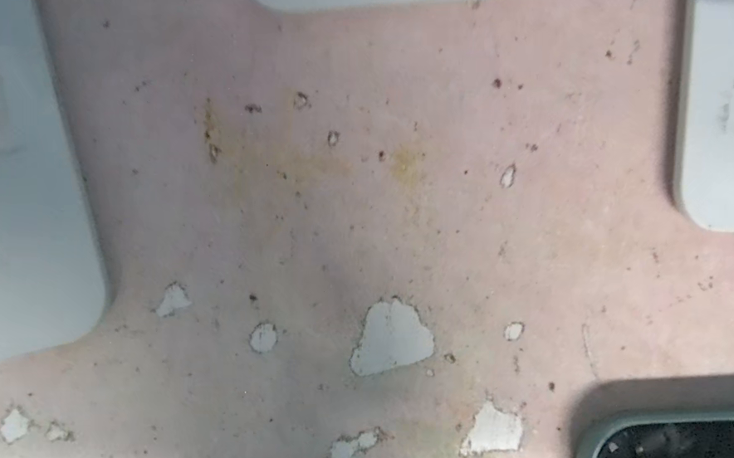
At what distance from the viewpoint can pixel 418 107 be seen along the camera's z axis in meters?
0.139

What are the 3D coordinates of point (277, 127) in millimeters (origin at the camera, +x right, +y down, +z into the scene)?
(-21, -21, 136)

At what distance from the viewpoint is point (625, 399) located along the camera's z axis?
14.3 centimetres

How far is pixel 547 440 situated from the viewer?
141 mm

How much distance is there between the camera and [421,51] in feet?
0.456

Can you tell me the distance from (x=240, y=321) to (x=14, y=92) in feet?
0.223

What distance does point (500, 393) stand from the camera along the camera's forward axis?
0.459 ft

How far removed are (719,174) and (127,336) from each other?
0.483 feet

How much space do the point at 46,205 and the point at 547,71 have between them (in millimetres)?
119

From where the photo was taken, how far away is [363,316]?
138 millimetres

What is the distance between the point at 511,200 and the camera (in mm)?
140

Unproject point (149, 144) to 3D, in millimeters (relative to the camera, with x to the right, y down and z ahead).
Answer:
(-51, -17, 134)

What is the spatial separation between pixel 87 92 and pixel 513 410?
0.125 m

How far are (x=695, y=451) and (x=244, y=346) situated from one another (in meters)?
0.116

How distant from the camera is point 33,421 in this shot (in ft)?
0.431

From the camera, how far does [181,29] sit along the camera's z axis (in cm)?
13.5

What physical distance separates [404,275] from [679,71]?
81mm

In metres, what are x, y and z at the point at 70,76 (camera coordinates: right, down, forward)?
(-0.068, -0.031, 0.133)
